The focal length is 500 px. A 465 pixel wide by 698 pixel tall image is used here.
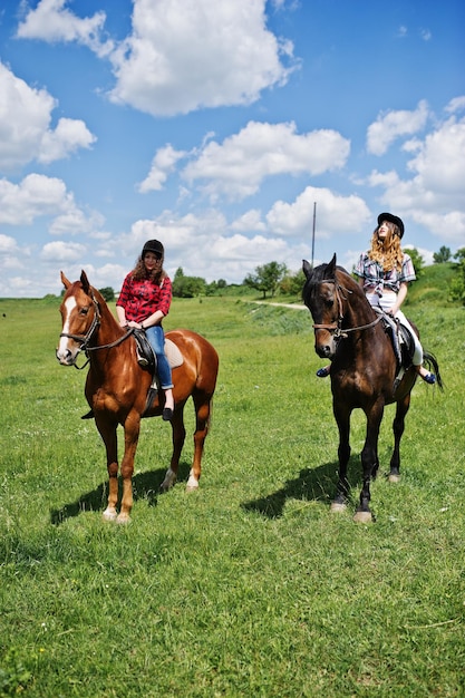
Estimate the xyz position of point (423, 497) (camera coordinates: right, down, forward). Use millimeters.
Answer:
(2501, 1952, 6500)

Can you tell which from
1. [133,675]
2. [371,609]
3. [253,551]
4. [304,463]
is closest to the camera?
[133,675]

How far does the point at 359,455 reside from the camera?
8.72 m

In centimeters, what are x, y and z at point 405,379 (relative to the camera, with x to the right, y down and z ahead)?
(270, 48, 775)

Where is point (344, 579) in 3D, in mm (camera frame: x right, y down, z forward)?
(1065, 2200, 4734)

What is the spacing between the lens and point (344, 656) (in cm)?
375

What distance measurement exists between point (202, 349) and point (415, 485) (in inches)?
151

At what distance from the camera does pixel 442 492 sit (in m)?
6.62

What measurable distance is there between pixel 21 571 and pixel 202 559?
1777 mm

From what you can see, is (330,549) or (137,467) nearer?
(330,549)

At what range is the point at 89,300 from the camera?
5793 millimetres

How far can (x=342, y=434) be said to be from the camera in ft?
22.4

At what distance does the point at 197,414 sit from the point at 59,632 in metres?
4.54

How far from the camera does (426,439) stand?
348 inches

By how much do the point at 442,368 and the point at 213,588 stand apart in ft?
36.5

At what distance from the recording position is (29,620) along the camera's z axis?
4.22m

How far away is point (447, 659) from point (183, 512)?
11.4 feet

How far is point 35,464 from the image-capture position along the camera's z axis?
855 cm

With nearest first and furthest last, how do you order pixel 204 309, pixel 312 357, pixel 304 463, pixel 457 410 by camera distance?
pixel 304 463 < pixel 457 410 < pixel 312 357 < pixel 204 309

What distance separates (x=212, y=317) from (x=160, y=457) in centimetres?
4355

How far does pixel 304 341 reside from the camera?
1025 inches

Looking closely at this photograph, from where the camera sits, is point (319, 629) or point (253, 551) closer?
point (319, 629)

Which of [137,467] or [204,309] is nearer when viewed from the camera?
[137,467]
